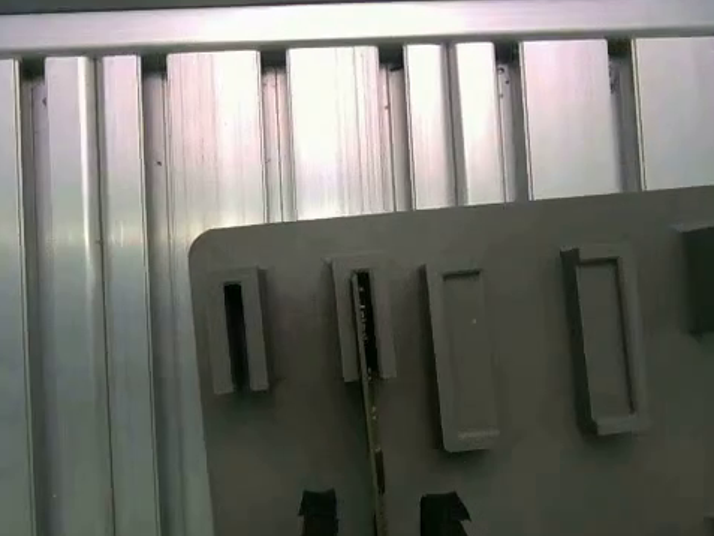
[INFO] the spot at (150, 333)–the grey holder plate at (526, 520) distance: 5.3 inches
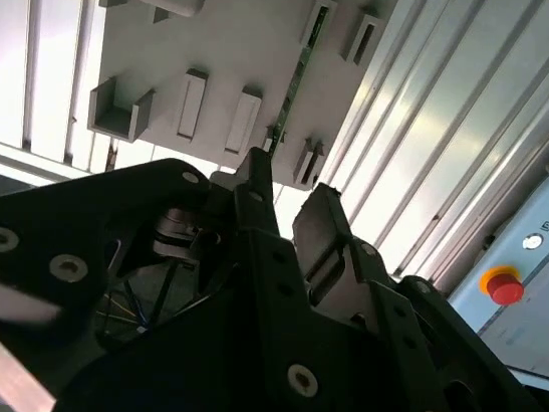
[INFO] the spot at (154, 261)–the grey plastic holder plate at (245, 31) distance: 10.0 inches
